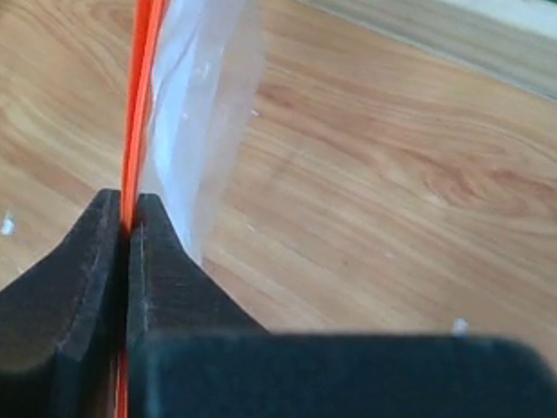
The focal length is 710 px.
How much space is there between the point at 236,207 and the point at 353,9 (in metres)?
0.120

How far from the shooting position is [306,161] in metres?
0.365

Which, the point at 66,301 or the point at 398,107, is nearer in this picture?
the point at 66,301

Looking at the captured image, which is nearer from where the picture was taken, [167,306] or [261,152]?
[167,306]

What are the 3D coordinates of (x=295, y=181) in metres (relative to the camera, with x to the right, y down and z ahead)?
(0.008, -0.014, 0.363)

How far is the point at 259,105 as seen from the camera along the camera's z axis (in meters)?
0.384

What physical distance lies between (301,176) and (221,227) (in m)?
0.048

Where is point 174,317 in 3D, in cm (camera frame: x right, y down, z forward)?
(-1.2, 1.3, 8.3)

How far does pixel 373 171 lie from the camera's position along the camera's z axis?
0.353 meters

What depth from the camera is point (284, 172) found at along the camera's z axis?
36.6cm

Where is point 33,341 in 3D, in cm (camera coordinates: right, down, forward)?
(-2.6, 1.4, 7.3)

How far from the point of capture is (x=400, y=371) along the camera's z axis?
35 mm

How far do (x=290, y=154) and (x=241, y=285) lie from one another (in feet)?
0.233

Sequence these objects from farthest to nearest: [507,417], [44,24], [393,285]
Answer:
[44,24], [393,285], [507,417]

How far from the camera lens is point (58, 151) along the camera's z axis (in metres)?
0.414

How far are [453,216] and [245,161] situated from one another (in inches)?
4.18

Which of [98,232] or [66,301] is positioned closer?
[66,301]

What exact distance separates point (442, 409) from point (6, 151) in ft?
1.421

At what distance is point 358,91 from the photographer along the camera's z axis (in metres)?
0.370

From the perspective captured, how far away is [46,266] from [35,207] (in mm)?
326

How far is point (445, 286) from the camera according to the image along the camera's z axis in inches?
12.80

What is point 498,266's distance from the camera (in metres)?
0.322

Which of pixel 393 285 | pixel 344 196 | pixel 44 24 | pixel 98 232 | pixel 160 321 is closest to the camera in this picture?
pixel 160 321
